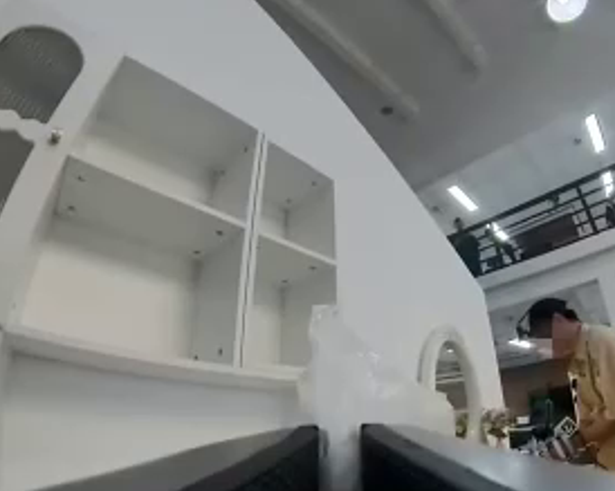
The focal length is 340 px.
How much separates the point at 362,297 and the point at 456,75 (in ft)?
18.409

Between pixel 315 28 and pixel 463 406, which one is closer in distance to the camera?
pixel 463 406

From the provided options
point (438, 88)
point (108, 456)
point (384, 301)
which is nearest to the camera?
point (108, 456)

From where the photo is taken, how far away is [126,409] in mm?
656

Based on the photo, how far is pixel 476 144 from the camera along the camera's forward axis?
5.340 meters

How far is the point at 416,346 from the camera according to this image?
4.937ft

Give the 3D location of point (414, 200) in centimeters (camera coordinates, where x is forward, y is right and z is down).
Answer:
(214.9, 69.9, -30.3)

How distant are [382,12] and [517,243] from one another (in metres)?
4.097

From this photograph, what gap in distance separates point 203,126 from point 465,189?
6139 mm

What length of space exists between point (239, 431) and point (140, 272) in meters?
0.479

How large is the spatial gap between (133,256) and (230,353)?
0.368m

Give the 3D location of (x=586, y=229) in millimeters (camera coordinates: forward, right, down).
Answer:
(3673, 3732, -255)

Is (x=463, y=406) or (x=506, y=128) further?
(x=506, y=128)

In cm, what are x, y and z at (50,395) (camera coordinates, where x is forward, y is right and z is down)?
(56.4, -52.5, 29.4)

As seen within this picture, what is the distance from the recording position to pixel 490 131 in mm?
5145

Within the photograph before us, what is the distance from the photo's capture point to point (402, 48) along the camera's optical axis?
16.531ft

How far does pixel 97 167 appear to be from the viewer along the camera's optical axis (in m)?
0.572

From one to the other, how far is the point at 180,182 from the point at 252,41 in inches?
38.25

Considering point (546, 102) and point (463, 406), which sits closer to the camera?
point (463, 406)

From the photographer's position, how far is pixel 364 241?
60.03 inches

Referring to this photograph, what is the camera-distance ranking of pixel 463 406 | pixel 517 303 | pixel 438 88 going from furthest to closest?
pixel 438 88 > pixel 517 303 > pixel 463 406

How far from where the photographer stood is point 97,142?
817 mm

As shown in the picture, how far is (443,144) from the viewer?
225.17 inches
